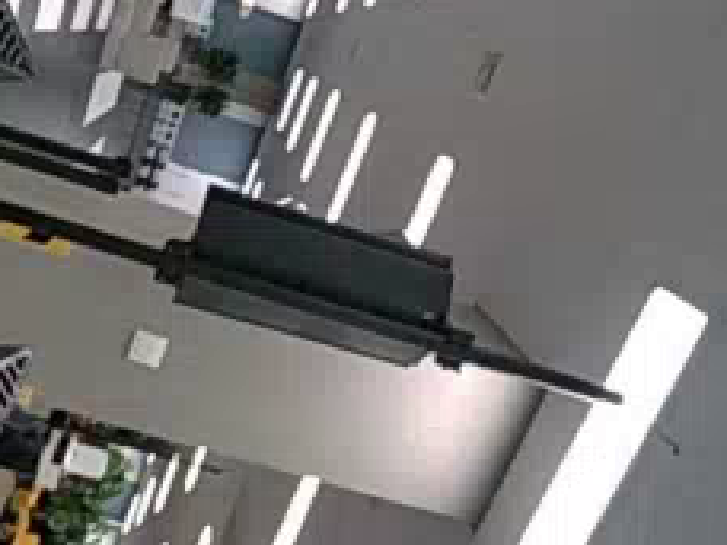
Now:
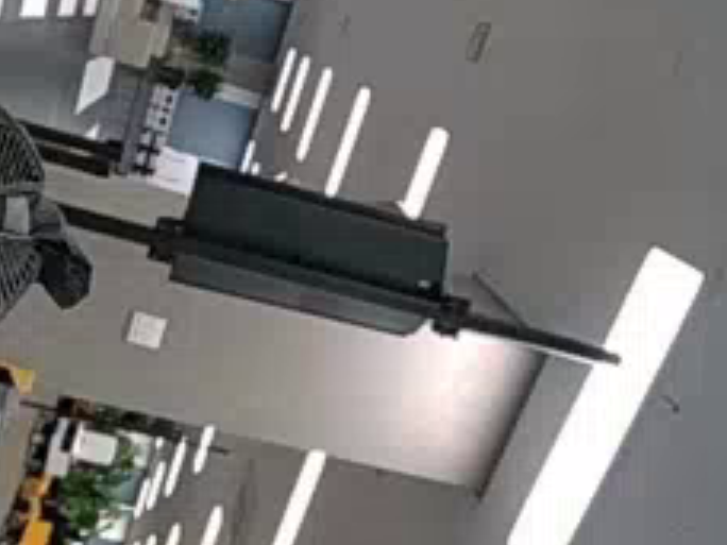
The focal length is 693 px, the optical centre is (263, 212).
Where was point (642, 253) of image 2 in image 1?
[645, 292]
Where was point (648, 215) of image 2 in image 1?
[653, 254]
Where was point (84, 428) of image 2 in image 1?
[76, 441]
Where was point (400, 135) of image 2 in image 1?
[405, 161]
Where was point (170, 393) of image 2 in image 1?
[168, 413]
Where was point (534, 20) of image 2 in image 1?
[543, 54]
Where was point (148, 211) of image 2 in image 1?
[155, 232]
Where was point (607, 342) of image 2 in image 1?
[608, 381]
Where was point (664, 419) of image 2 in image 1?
[665, 460]
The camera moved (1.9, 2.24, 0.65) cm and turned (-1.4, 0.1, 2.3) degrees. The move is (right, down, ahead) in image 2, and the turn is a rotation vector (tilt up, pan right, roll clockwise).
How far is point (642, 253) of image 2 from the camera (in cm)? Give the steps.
Same point in image 1: (645, 292)
Lens distortion: small
With the camera's turn undone = (645, 292) rotated by (1.4, -0.1, -2.3) degrees = (645, 260)
Shift in y = 260 - 253 = 7 px, too small to triangulate
Depth ≈ 229.7 cm
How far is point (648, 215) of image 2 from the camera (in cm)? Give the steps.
Same point in image 1: (653, 254)
Lens distortion: small
With the camera's turn undone = (653, 254) rotated by (1.4, -0.1, -2.3) degrees = (652, 221)
Shift in y = 221 - 215 = 6 px, too small to triangulate
Depth ≈ 231.4 cm
